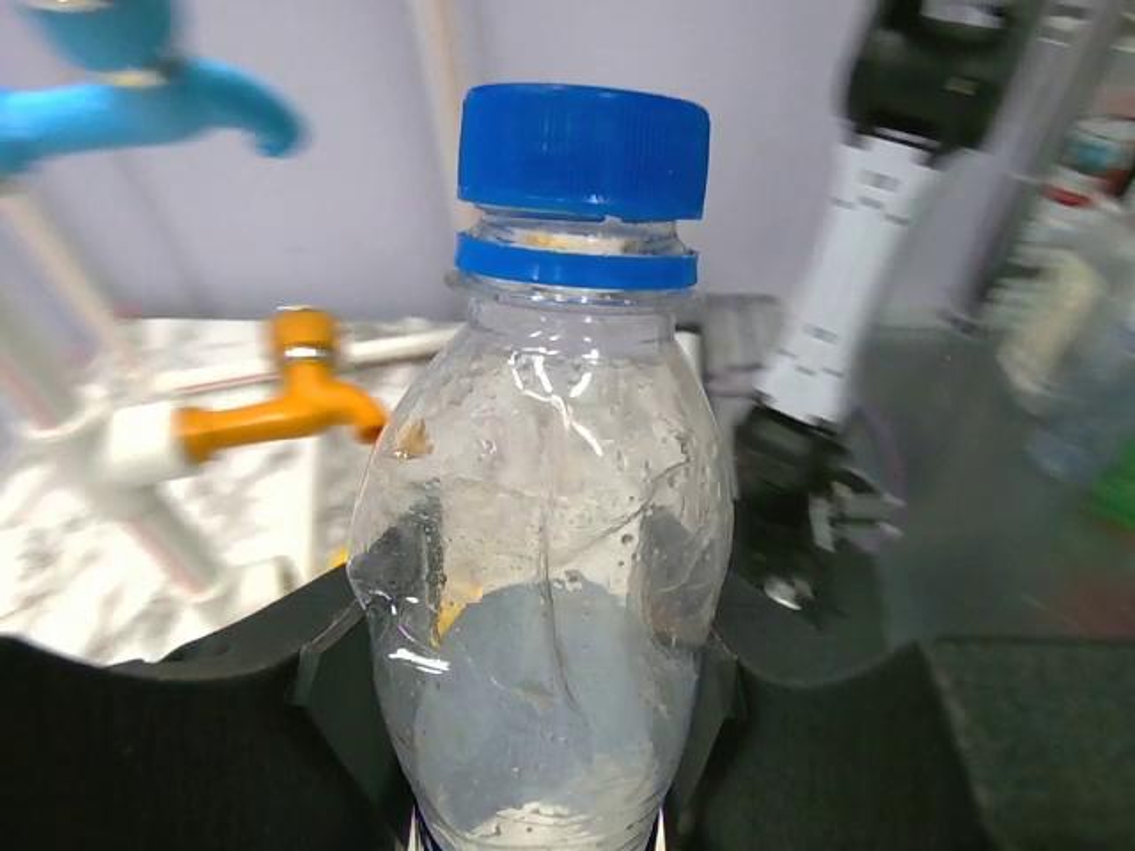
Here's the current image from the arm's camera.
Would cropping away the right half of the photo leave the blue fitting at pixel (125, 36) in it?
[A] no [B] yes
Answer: [B] yes
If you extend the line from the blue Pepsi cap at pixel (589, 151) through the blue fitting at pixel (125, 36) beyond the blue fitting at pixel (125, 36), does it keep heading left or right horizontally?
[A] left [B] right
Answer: [A] left
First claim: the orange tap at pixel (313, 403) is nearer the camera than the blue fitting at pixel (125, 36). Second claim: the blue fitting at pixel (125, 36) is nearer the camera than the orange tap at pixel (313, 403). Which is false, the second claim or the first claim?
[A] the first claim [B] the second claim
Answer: [A] the first claim
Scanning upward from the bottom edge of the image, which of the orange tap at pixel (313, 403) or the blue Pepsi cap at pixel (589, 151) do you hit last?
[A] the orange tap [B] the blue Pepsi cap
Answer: [B] the blue Pepsi cap
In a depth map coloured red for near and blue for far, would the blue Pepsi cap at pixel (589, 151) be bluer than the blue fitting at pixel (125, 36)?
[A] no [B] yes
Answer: [A] no
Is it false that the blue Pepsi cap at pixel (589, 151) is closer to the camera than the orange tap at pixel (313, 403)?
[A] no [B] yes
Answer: [A] no
